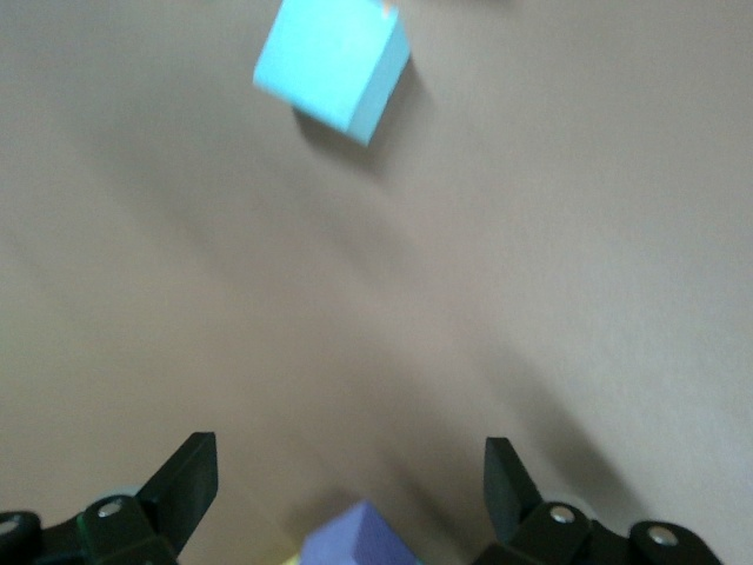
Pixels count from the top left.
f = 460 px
Lining the jaws up with the light blue block at <333, 59> requires a translation of 1 cm to the left and 17 cm up.
